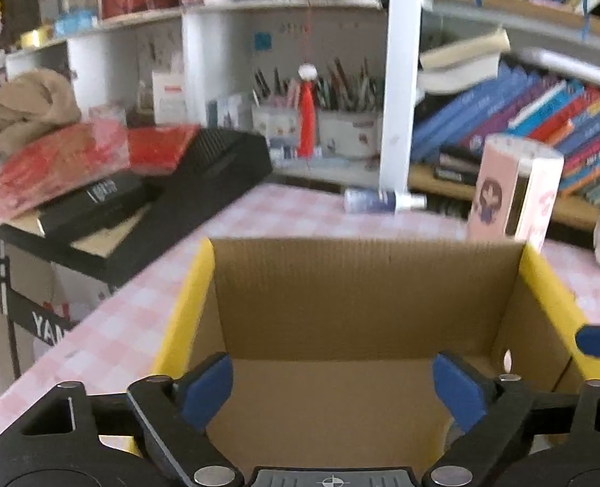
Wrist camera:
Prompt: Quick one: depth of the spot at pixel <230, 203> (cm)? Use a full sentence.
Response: The spot at pixel <230, 203> sits 61.2 cm from the camera.

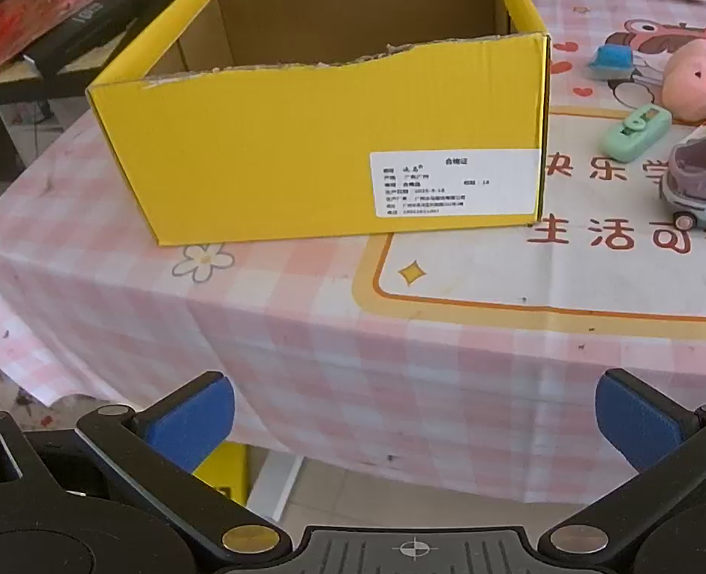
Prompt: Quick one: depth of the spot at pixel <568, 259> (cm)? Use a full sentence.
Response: The spot at pixel <568, 259> sits 28.2 cm from the camera.

